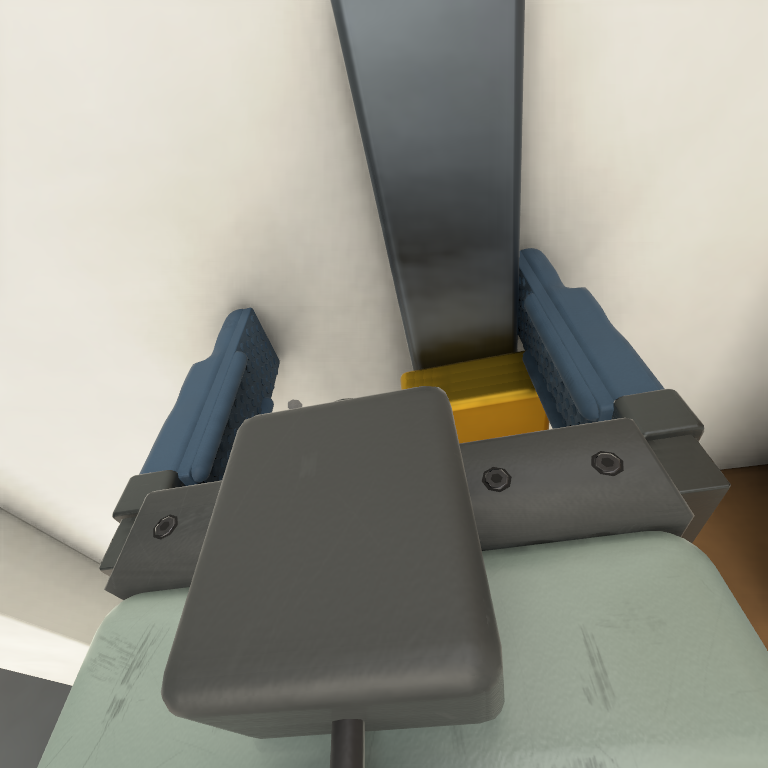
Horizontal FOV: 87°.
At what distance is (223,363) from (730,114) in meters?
0.165

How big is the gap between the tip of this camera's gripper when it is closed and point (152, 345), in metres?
0.095

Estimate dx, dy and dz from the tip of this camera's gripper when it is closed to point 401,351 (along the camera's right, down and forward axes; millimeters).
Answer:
(7, 14, 15)

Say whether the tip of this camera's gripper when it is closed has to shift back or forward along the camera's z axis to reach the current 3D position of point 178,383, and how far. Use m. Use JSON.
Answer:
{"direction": "forward", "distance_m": 0.023}

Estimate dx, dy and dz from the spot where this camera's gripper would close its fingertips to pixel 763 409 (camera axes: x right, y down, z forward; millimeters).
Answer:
(193, 41, 50)

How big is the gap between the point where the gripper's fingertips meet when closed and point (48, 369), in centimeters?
14.4

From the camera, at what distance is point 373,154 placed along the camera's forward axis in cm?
10.2

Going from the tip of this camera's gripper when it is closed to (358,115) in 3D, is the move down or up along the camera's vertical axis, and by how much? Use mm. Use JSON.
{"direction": "up", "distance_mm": 37}

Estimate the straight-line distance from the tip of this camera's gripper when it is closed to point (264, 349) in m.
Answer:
0.048

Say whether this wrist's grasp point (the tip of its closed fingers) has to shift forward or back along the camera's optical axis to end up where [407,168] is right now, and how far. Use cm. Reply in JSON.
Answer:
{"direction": "back", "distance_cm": 5.1}

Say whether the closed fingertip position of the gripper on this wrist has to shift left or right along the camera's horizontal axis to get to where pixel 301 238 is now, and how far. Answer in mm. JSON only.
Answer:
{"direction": "left", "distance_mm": 28}

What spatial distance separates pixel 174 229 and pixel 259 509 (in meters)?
0.119

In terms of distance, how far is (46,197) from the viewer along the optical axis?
0.123m

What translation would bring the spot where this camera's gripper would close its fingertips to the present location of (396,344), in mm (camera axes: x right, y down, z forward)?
(5, 11, 12)

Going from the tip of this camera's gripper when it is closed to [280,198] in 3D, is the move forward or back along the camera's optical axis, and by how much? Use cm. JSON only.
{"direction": "back", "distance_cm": 3.0}

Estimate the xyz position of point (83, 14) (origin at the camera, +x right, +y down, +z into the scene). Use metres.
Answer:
(-0.071, -0.087, 0.095)

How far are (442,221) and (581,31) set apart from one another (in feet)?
0.179

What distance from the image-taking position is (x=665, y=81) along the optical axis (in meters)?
0.108

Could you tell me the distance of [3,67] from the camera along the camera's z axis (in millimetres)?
101

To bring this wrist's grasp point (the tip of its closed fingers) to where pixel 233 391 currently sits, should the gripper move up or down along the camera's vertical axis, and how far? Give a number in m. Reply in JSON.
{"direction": "down", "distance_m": 0.030}
